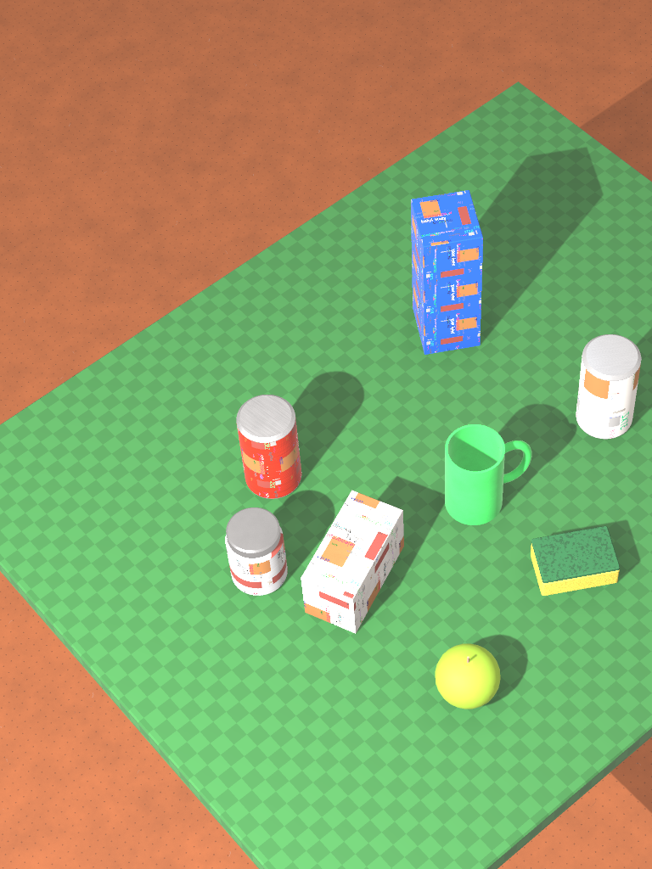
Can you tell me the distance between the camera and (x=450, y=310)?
2.165 meters

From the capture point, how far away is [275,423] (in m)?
2.030

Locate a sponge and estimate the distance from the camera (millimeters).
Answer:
(575, 560), 2012 millimeters

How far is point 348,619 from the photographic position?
78.41 inches

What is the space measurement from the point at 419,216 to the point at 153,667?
1.936 ft

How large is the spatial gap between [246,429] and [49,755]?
115.0 cm

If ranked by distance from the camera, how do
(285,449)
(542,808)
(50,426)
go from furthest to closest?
(50,426)
(285,449)
(542,808)

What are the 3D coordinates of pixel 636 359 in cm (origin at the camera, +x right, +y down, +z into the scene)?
(34.8, -8.4, 205.6)

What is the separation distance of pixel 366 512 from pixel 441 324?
0.294 metres

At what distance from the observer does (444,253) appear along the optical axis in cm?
207.9

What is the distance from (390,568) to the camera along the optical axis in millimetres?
2053

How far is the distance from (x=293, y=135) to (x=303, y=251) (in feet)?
4.834

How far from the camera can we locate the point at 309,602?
2004mm

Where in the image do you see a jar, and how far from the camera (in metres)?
(255, 552), 1.969 metres

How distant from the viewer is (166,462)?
2155 mm

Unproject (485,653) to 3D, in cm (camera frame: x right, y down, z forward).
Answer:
(16.7, 23.1, 192.5)

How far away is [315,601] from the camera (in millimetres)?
1996

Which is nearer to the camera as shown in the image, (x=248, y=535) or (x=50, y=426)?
(x=248, y=535)
